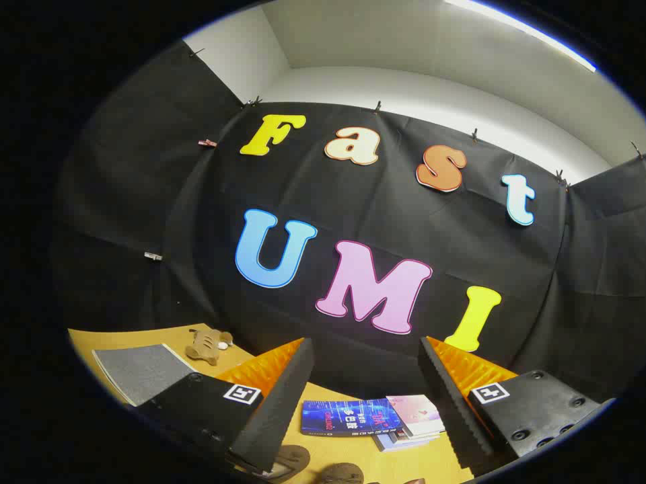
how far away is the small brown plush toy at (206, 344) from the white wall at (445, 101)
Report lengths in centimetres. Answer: 180.9 centimeters
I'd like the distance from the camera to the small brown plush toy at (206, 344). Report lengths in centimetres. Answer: 63.8 centimeters
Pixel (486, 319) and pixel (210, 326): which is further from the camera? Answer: pixel (210, 326)
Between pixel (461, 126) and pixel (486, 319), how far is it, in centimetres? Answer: 111.0 centimeters
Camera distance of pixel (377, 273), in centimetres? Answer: 77.5 centimeters
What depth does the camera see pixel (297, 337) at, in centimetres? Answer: 79.8 centimeters
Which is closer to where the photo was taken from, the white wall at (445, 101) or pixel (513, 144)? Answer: pixel (513, 144)
